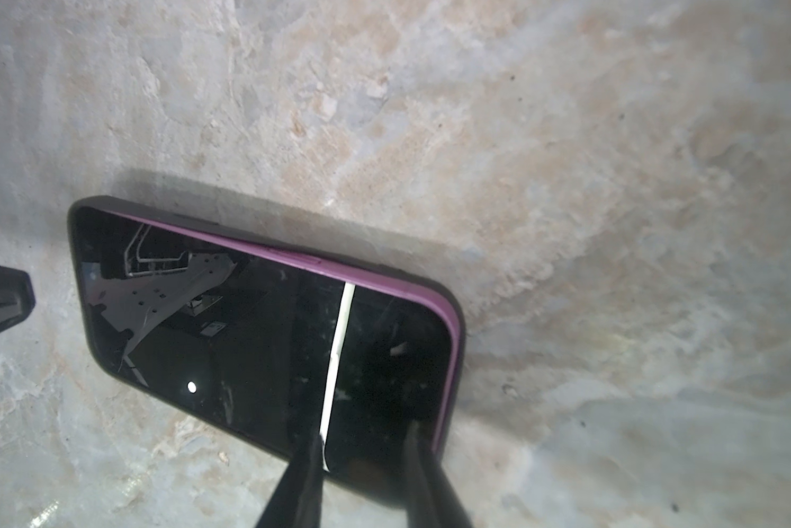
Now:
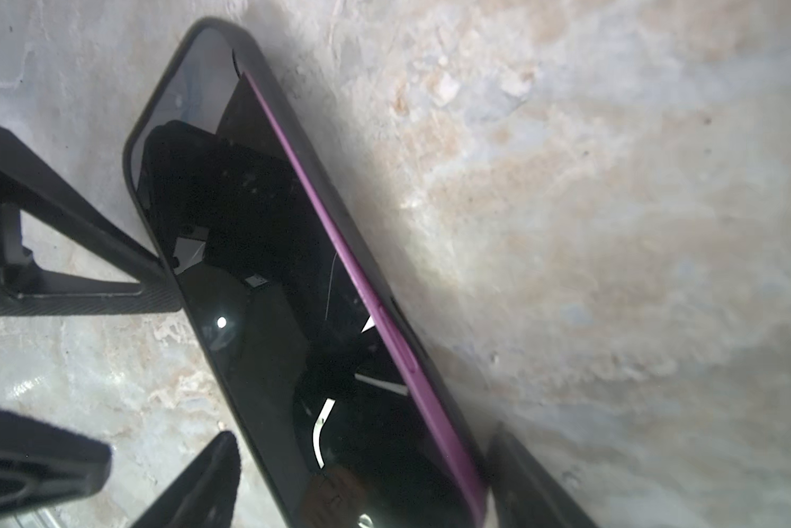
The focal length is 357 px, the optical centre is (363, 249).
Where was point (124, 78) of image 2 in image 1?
[69, 171]
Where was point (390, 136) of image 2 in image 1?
[297, 155]
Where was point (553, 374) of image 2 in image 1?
[471, 307]
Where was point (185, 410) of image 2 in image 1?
[187, 453]
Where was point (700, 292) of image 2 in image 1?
[550, 205]
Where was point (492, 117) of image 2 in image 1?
[367, 119]
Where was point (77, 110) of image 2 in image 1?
[33, 210]
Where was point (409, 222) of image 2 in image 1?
[329, 220]
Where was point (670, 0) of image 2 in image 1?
[461, 0]
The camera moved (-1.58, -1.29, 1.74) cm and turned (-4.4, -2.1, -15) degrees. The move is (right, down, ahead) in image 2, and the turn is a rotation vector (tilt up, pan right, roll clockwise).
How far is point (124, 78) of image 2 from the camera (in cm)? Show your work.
Same point in image 1: (69, 171)
Lens distortion: small, but non-square pixels can throw off triangulation
Depth ≈ 13.8 cm
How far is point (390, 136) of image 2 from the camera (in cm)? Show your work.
Same point in image 1: (297, 155)
Lens distortion: small
With the camera's turn undone = (297, 155) rotated by (4.4, 2.1, 15) degrees = (339, 113)
Parallax in x = 339 − 390 = -51 px
Pixels from centre = 339 − 363 = -24 px
Depth = (focal length × move right − pixels from centre × move ahead) ÷ parallax = (357 × (-1.58) − (-24) × 1.74) ÷ (-51) = (-564.06 − (-41.76)) ÷ (-51) = -522.3 ÷ (-51) = 10.2 cm
